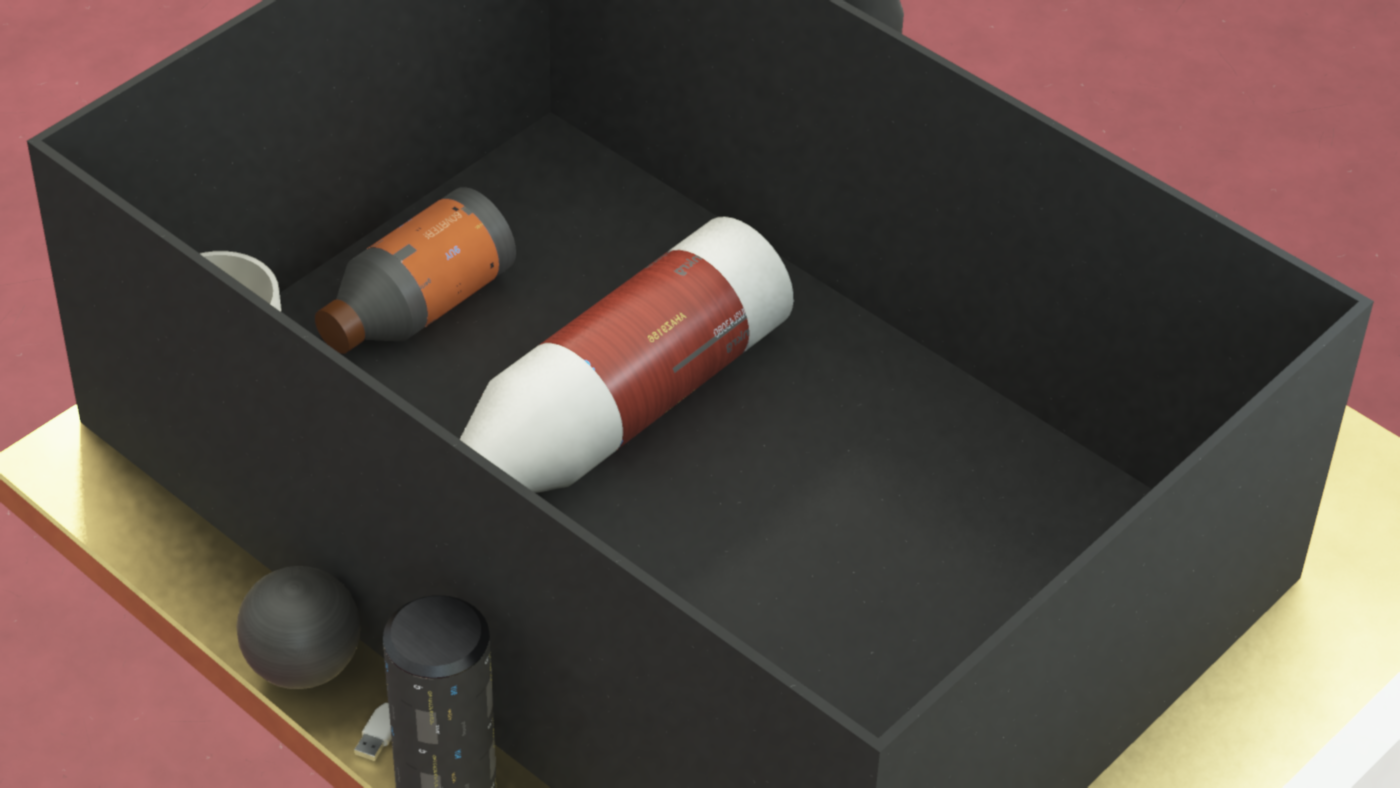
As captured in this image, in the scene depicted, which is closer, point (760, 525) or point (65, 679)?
point (760, 525)

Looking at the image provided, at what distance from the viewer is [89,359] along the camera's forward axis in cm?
166.1

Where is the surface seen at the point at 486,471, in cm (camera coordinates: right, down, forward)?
(-10.3, 3.8, 140.2)

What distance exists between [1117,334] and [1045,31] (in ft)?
4.614

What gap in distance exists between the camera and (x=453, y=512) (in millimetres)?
1449

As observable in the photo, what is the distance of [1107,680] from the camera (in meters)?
1.482

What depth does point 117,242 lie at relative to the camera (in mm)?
1552

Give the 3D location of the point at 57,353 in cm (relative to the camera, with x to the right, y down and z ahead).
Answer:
(-58.7, -3.7, 264.3)

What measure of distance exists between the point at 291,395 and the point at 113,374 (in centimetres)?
18.8

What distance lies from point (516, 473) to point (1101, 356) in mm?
343

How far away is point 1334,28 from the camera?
9.903 ft

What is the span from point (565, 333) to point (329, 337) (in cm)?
15.7

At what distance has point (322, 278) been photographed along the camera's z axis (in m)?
1.806

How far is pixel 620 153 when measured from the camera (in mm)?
1893

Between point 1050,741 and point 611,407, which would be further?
point 611,407

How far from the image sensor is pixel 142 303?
157.1cm

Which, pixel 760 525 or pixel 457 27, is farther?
pixel 457 27
